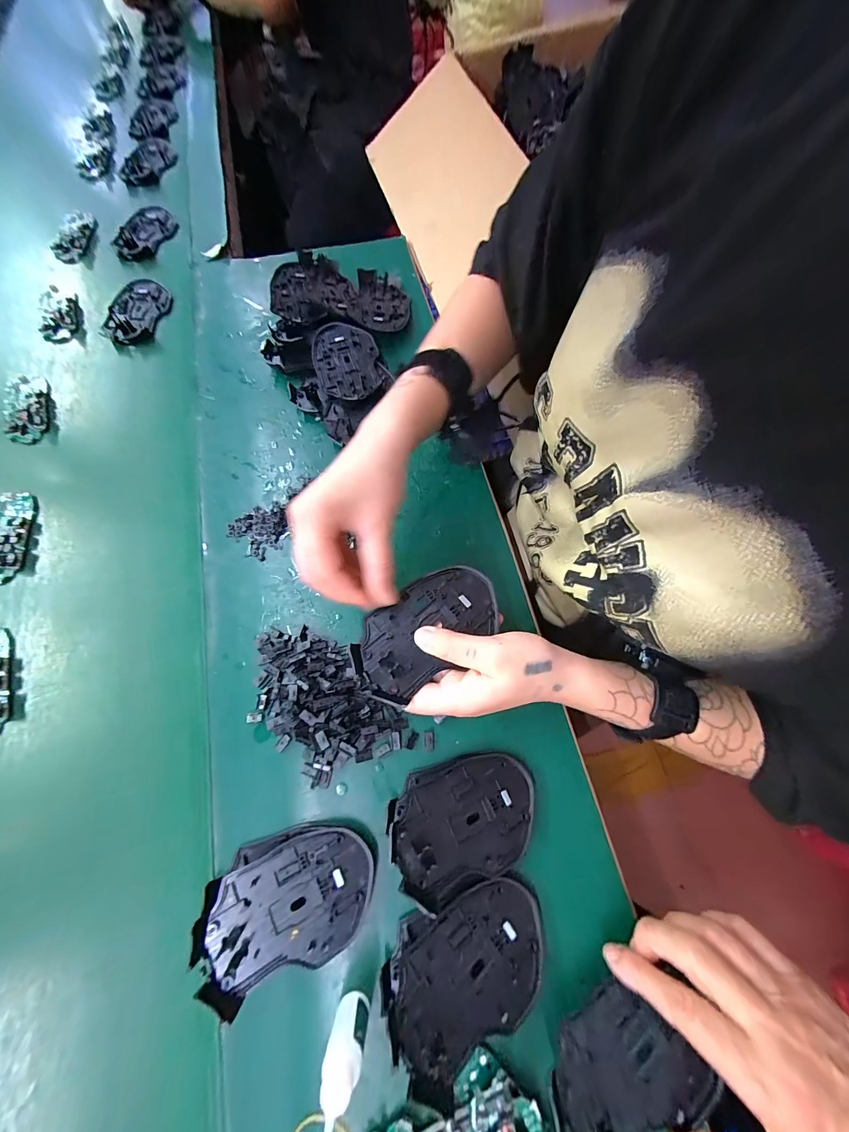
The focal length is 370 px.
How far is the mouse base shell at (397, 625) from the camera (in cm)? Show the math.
Edges: (361, 683), (490, 580)
Physical size ≈ 12.2 cm
Size in pixels = √((490 − 361)² + (683 − 580)²) = 165 px
Distance from the camera = focal length × physical size ÷ size in pixels = 370 × 12.2 ÷ 165 = 27.4 cm
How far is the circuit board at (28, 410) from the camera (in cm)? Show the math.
Edges: (28, 376), (28, 445)
Physical size ≈ 8.0 cm
Size in pixels = 445 − 376 = 69 px
Distance from the camera = focal length × physical size ÷ size in pixels = 370 × 8.0 ÷ 69 = 42.9 cm
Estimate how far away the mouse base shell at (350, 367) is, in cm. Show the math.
Edges: (348, 323), (349, 402)
Physical size ≈ 9.1 cm
Size in pixels = √((349 − 348)² + (402 − 323)²) = 79 px
Distance from the camera = focal length × physical size ÷ size in pixels = 370 × 9.1 ÷ 79 = 42.6 cm
